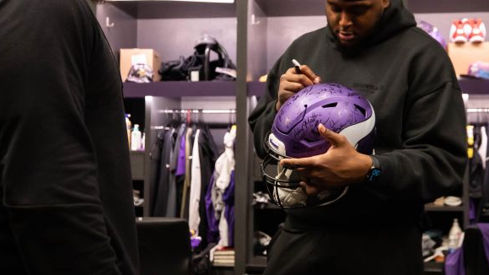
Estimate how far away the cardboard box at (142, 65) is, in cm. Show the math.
Endpoints: (119, 65), (160, 65)
Actual size ≈ 31.5 cm
Size in pixels = 160 − 119 = 41 px
Focal length ≈ 630 px
Distance = focal length × actual size / size in pixels = 630 × 31.5 / 41 = 484.0 cm
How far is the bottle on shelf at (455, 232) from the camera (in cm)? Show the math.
Endpoints: (458, 219), (450, 249)
Actual size ≈ 21.4 cm
Size in pixels = √((458 − 450)² + (249 − 219)²) = 31 px
Distance = focal length × actual size / size in pixels = 630 × 21.4 / 31 = 434.9 cm
